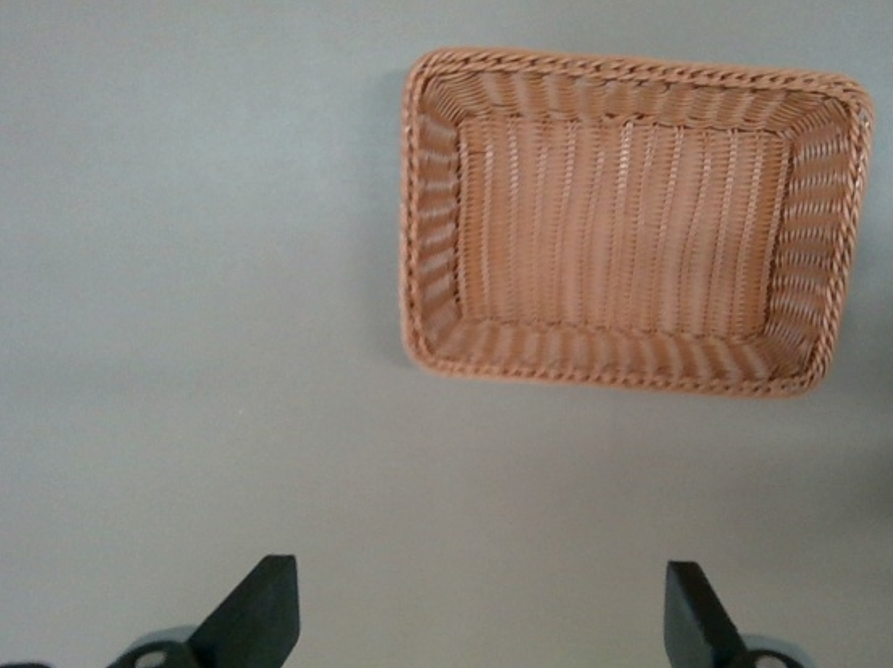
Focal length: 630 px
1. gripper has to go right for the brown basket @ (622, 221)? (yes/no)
Yes
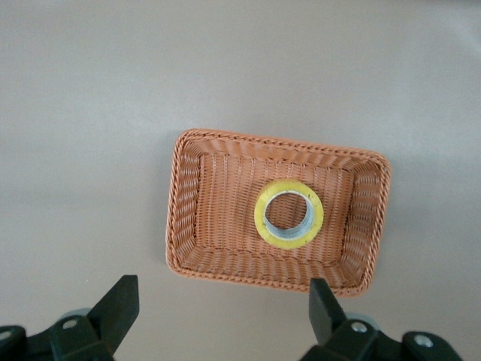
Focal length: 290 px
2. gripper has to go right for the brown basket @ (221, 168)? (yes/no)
No
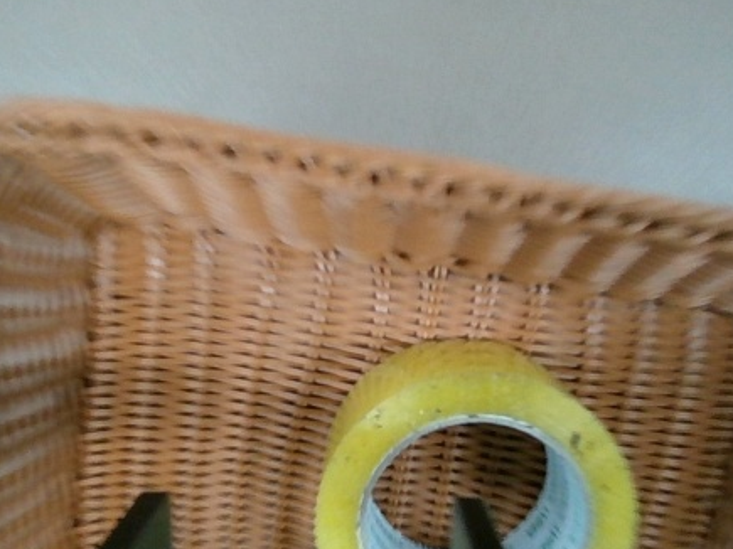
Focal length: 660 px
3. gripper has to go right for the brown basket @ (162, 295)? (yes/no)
No
